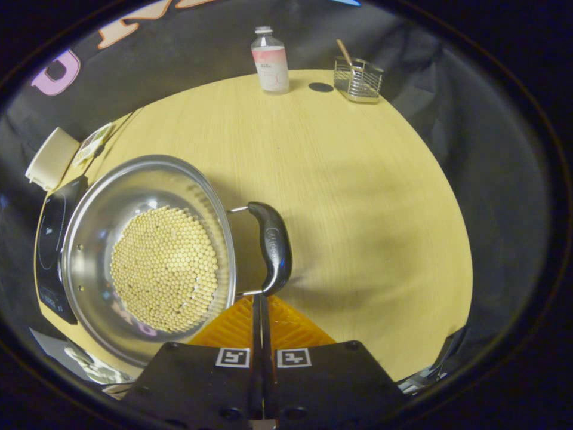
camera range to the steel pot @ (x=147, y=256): 20.4 cm.
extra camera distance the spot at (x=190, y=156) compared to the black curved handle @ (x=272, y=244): 12.9 cm.
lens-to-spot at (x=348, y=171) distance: 24.5 cm.
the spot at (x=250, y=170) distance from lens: 25.1 cm.
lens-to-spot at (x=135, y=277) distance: 19.3 cm.
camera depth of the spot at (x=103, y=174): 27.4 cm.
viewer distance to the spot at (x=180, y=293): 18.9 cm.
